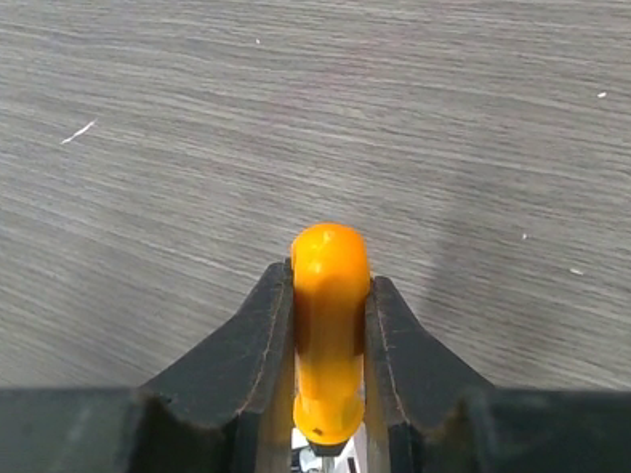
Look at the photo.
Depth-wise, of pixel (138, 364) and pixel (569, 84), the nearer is pixel (569, 84).
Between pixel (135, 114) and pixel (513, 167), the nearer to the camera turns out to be pixel (513, 167).
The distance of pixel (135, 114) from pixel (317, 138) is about 4in.
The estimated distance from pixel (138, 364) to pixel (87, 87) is 6in.
